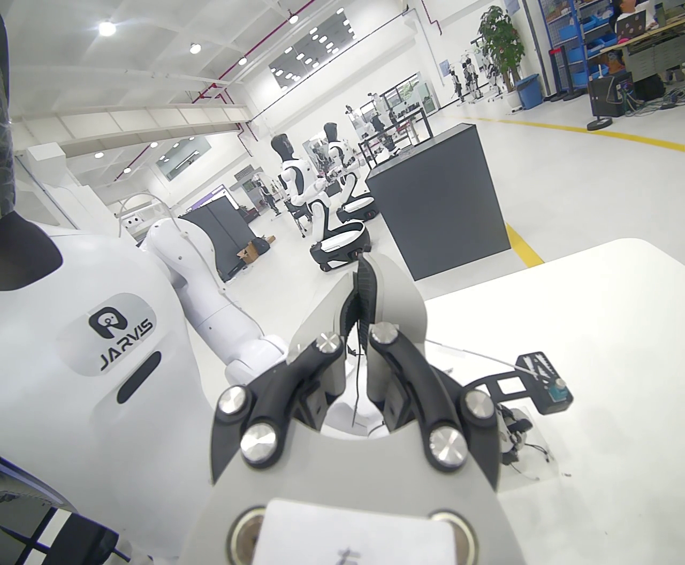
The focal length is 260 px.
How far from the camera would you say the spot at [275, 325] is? 2.49m.
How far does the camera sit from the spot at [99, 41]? 2.83m.
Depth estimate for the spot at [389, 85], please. 5.73m.
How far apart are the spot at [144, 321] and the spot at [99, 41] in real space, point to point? 5.01m.
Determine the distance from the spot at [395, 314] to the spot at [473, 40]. 6.90m.
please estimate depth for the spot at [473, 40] 4.82m.
